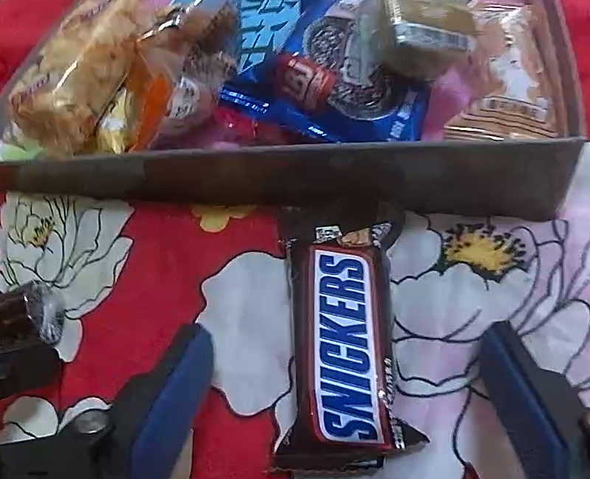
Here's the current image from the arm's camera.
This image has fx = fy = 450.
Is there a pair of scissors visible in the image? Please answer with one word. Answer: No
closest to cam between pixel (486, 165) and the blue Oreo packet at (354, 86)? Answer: Pixel (486, 165)
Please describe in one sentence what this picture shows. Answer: A Snickers bar lies on a red floral cloth between the two jaws of a gripper, in front of a box filled with assorted packaged snacks.
